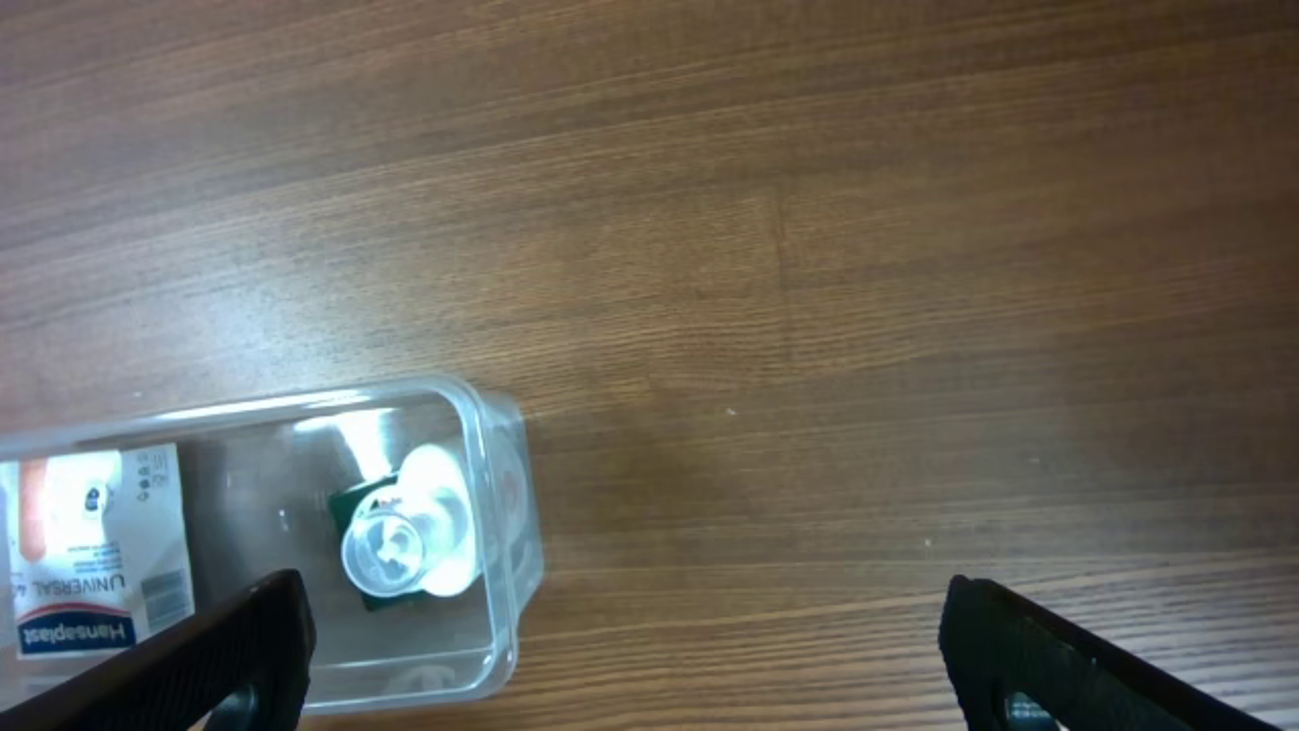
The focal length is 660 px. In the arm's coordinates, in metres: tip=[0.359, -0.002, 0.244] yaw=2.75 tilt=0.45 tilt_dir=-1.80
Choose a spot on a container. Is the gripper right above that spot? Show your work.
Container: pixel (281, 449)
Going straight down, the gripper lands at: (683, 438)
Offset right in the picture ≈ -0.230 m
Offset up in the picture ≈ -0.011 m
Picture right, in the arm's axes = (cos(yaw), sin(yaw)) = (cos(2.75), sin(2.75)) = (-0.924, 0.382)
Picture up, in the arm's axes = (-sin(yaw), cos(yaw)) = (-0.382, -0.924)
Move = offset right * picture right + offset up * picture up = -0.230 * (-0.924, 0.382) + (-0.011) * (-0.382, -0.924) = (0.217, -0.078) m
Target = tip + move = (0.359, -0.002) + (0.217, -0.078) = (0.576, -0.080) m
Distance to move = sqrt(0.217^2 + (-0.078)^2) = 0.231 m
Lined up (within 0.02 m)? 0.231 >= 0.02, so no
